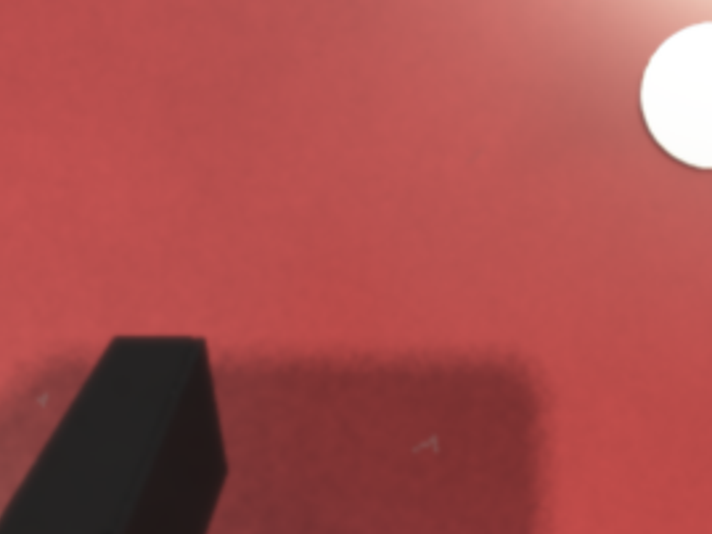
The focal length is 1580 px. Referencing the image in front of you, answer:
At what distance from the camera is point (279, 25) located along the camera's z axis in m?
0.20

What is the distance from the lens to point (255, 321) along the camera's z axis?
0.668ft

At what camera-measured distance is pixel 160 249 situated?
8.04 inches

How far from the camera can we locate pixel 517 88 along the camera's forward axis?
0.20 metres
